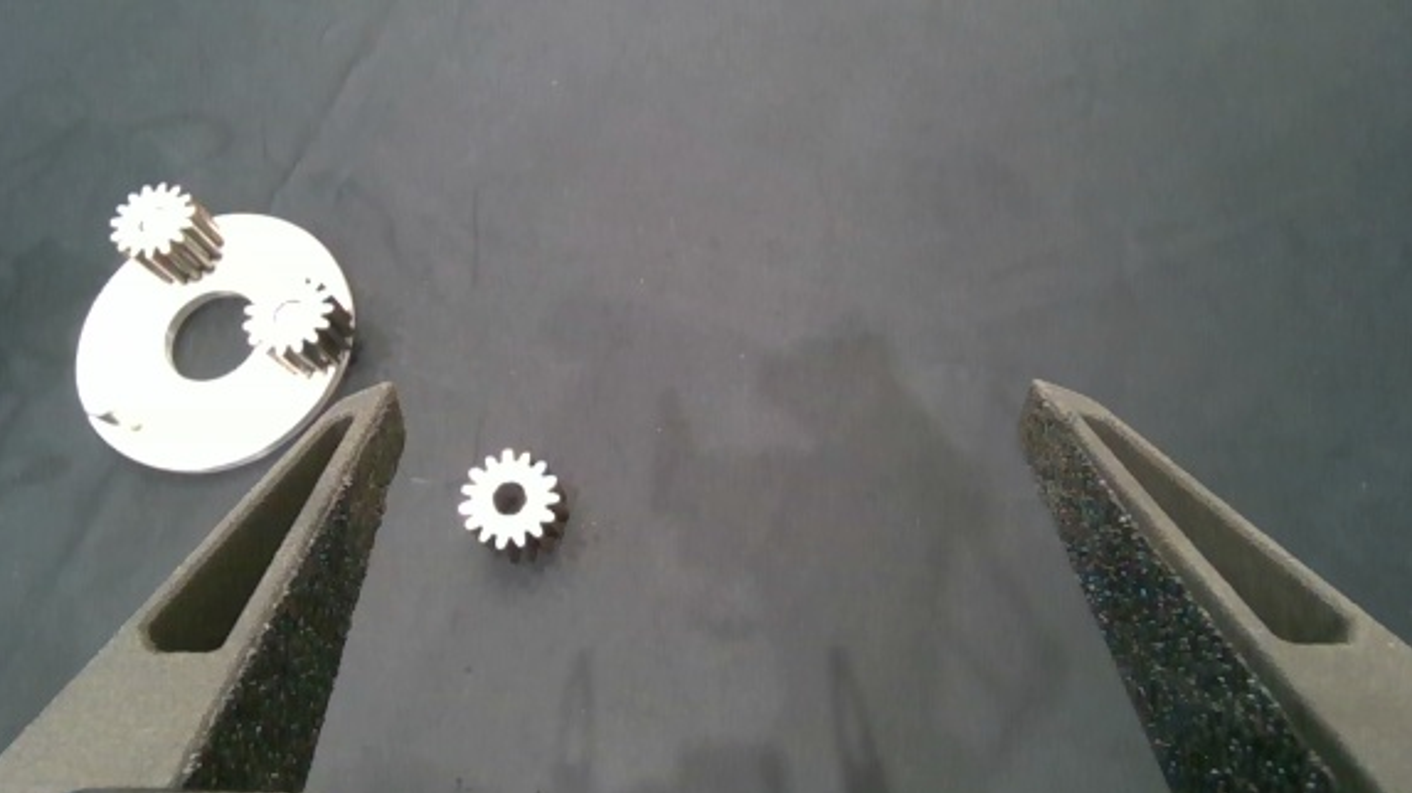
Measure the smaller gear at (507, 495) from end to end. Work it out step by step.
True size ≈ 4.6 cm
Endpoints: (488, 457), (537, 554)
Size in pixels = √((537 − 488)² + (554 − 457)²) = 109 px
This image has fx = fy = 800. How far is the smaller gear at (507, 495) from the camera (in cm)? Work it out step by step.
Distance from the camera = focal length × true size / size in pixels = 800 × 4.6 / 109 = 33.8 cm
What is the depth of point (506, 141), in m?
0.43
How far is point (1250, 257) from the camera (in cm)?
37.1
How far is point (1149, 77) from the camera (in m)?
0.41
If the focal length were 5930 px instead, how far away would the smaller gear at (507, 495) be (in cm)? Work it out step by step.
Distance from the camera = focal length × true size / size in pixels = 5930 × 4.6 / 109 = 250.3 cm
